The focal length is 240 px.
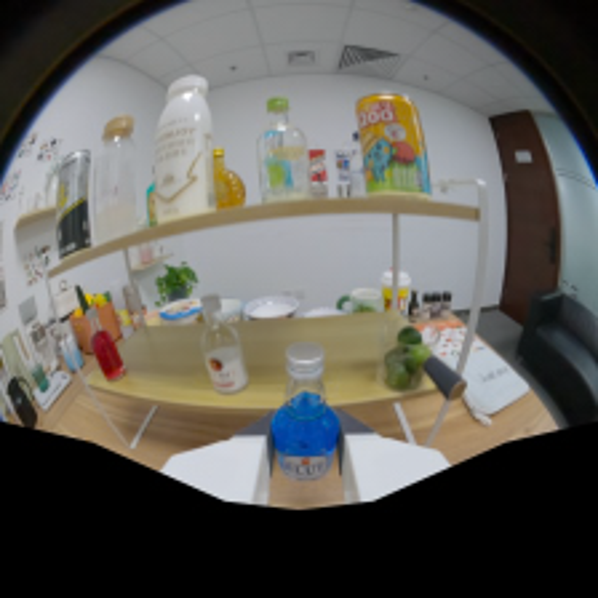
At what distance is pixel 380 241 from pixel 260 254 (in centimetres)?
107.4

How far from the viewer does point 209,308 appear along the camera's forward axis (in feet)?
0.636

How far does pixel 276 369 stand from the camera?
0.252m

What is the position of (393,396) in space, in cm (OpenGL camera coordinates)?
(8.9, -9.0, -19.4)

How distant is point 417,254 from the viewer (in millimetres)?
1979

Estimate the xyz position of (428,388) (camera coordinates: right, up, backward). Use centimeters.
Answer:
(12.8, -8.7, -19.3)

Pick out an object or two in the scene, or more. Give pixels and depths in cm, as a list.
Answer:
- counter (161, 359): 28.0 cm

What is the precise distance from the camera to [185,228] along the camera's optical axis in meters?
0.142

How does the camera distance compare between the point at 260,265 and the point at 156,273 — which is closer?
the point at 156,273

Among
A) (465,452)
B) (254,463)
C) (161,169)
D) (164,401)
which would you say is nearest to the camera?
(254,463)

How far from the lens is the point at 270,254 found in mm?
2011

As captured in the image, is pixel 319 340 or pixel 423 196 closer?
pixel 423 196

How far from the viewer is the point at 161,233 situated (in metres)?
0.143

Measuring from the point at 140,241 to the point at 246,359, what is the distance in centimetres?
18.6

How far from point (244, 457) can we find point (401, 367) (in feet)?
0.522

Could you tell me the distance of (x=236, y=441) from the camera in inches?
3.40

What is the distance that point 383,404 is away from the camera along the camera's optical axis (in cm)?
19.6

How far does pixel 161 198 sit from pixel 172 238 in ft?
6.344
